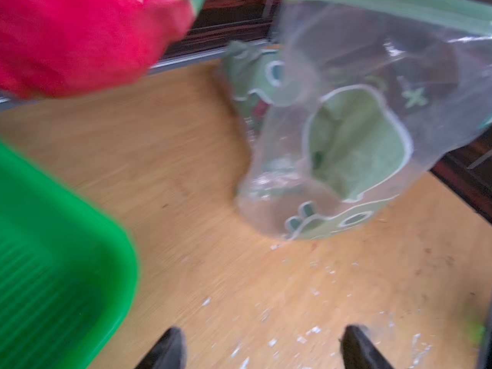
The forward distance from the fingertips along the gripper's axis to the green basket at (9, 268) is 0.14 m.
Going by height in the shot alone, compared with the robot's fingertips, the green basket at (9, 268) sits higher.
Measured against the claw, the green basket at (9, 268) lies left.
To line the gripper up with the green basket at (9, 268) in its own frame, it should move 0.26 m left and 0.10 m down.
